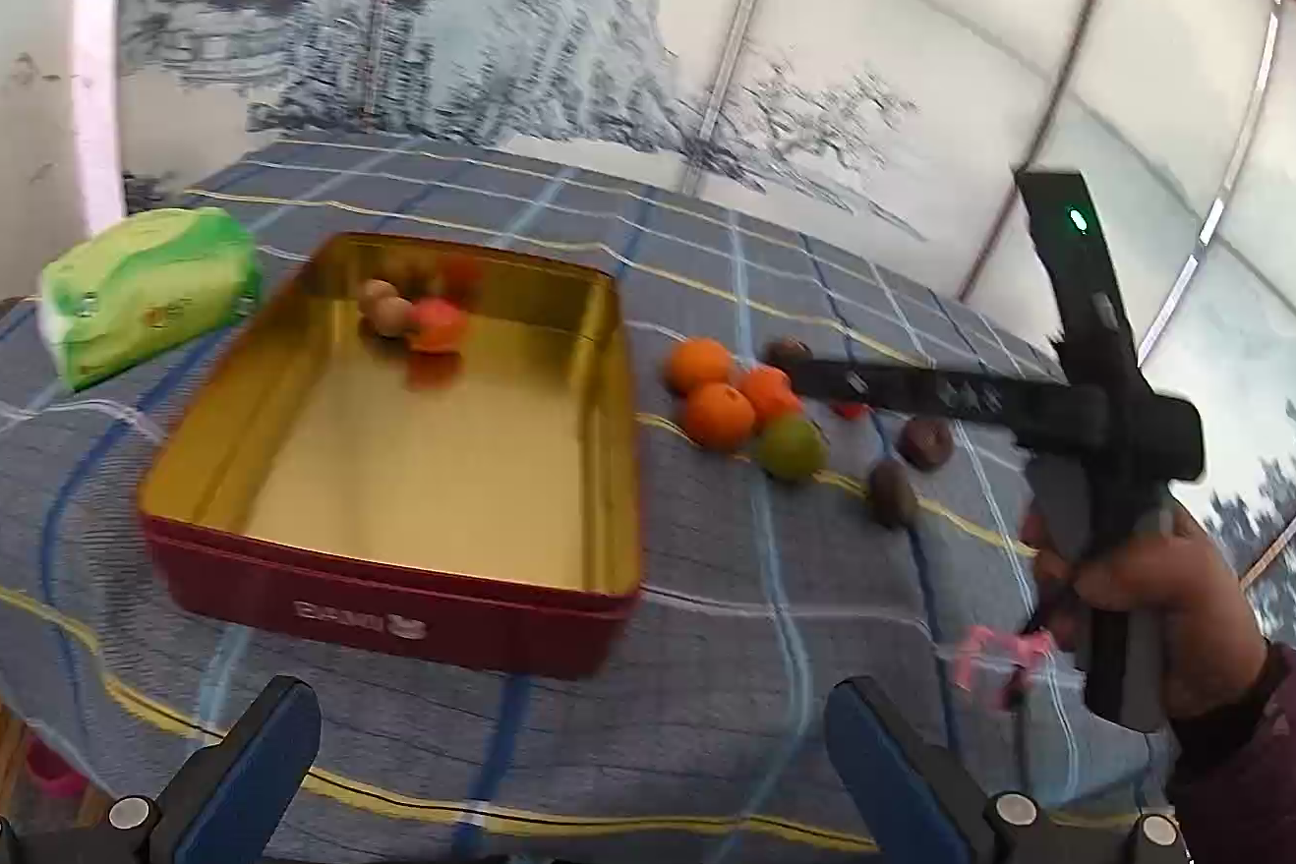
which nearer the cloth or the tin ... the tin
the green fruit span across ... 38 millimeters
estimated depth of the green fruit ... 304 millimeters
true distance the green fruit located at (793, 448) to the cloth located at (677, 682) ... 151 millimeters
